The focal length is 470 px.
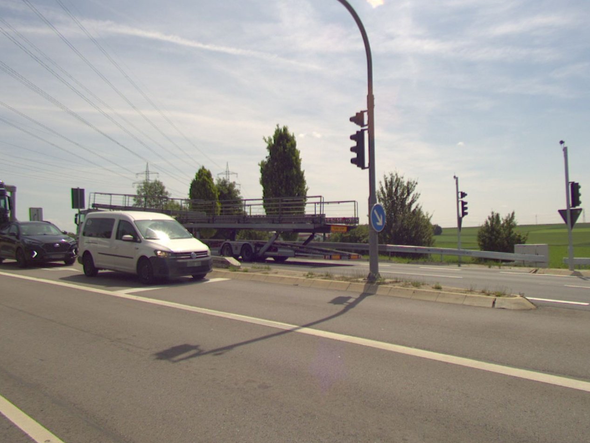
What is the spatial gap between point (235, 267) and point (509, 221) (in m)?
34.9

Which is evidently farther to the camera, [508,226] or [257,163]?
[508,226]

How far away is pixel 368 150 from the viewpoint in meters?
10.2

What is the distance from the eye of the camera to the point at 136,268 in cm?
1155

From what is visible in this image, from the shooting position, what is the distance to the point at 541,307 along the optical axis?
25.6ft

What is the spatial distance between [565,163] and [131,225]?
14.4m

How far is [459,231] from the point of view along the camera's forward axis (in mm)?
24280

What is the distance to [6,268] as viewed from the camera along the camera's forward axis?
1676 centimetres

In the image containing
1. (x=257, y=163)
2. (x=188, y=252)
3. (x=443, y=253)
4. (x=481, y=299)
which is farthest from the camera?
(x=257, y=163)

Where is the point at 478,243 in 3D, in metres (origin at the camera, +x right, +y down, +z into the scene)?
(16.22, 1.85, 41.07)

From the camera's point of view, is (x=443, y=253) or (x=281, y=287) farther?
(x=443, y=253)

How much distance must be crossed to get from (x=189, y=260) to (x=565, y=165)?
1321cm

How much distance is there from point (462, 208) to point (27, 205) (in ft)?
146

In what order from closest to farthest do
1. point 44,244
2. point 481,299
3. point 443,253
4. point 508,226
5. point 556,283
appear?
point 481,299
point 556,283
point 44,244
point 443,253
point 508,226

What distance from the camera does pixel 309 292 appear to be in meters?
9.74

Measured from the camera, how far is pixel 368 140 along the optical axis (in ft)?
33.8

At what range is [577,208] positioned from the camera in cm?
1593

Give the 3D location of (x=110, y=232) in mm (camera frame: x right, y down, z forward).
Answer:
(-4907, 286, 12447)

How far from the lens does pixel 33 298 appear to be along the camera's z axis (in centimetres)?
952

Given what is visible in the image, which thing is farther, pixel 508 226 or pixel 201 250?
pixel 508 226

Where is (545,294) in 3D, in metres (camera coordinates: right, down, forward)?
(5.30, 1.49, 9.80)

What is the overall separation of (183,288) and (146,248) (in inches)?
58.0

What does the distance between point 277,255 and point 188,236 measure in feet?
24.6
